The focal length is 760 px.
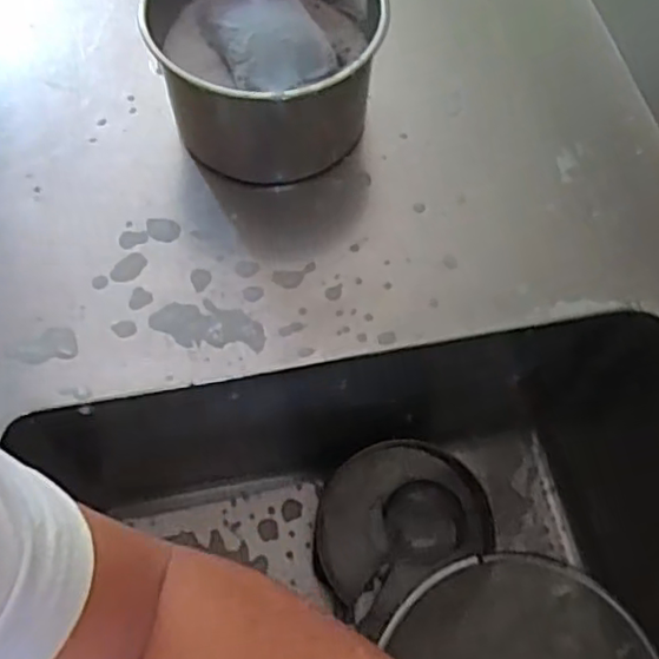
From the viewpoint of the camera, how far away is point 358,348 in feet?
1.759

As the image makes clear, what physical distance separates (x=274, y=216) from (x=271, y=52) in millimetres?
125

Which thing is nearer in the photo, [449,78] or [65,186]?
[65,186]

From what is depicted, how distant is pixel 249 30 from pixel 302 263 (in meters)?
0.179

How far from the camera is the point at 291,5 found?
0.577 metres

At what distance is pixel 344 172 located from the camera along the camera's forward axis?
1.985 feet

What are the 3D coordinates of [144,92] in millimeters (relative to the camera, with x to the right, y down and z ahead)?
(-161, -205, 637)

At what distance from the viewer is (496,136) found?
619 mm

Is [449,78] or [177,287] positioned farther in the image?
[449,78]

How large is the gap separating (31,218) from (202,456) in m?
0.265

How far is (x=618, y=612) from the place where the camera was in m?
0.662

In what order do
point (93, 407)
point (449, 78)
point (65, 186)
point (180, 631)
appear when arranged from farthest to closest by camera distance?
1. point (449, 78)
2. point (65, 186)
3. point (93, 407)
4. point (180, 631)

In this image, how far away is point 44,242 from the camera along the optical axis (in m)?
0.566

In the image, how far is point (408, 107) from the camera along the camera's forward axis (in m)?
0.624

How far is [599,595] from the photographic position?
2.186ft

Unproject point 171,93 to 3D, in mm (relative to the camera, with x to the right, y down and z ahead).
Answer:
(-134, -200, 625)

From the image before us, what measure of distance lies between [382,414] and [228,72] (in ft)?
1.052

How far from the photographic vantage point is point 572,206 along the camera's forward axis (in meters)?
0.591

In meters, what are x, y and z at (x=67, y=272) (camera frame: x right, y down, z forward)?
(-0.194, -0.042, 0.553)

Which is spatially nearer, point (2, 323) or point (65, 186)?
point (2, 323)

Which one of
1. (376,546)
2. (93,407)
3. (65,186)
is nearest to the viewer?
(93,407)

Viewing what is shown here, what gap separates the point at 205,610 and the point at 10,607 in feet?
0.266

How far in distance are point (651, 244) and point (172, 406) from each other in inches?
15.00
